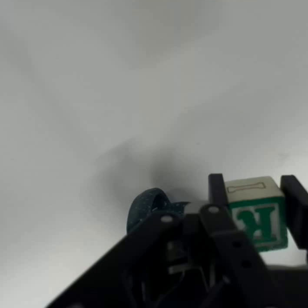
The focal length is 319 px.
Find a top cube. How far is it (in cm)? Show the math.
Pixel: (259, 226)
Opposite edges: (252, 178), (265, 251)
Size in the image = sqrt((265 - 252)^2 + (251 - 178)^2) = 74 px
Physical size ≈ 4.0 cm
Depth = focal length * physical size / size in the image = 319 * 4.0 / 74 = 17.2 cm
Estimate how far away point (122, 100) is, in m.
0.303
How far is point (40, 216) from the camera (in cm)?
37.0
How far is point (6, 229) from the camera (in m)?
0.381
